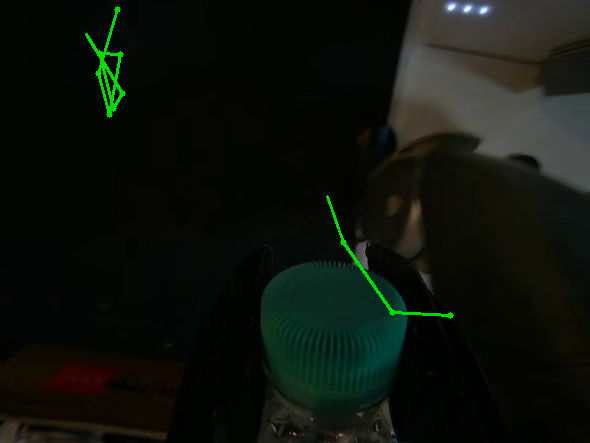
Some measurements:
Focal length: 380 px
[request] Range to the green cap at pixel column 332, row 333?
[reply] 0.065 meters
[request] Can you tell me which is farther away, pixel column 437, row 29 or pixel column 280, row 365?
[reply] pixel column 437, row 29
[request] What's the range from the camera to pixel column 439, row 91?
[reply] 0.611 meters
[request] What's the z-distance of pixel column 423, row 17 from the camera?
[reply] 0.576 meters
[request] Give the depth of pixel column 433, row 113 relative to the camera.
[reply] 0.615 meters
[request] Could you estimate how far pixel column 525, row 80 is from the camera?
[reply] 0.605 meters
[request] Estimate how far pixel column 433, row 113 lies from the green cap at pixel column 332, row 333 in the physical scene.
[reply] 0.622 meters
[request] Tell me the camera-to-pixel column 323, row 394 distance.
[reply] 0.064 meters
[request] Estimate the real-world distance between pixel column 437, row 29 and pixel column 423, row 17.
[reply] 0.029 meters
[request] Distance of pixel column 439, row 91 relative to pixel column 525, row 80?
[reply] 0.139 meters
